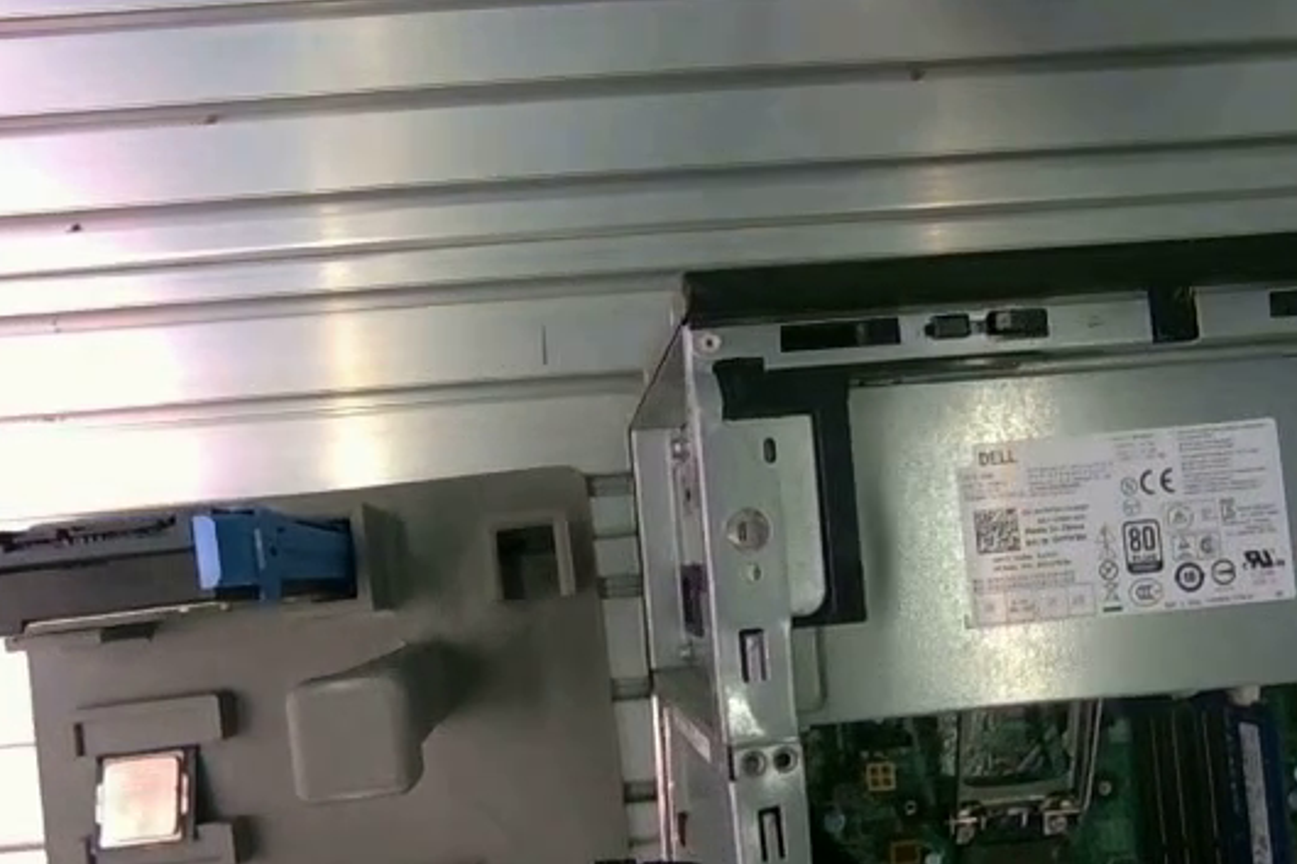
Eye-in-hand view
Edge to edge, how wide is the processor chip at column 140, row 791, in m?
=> 0.034m
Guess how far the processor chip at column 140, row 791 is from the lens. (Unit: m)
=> 0.356m
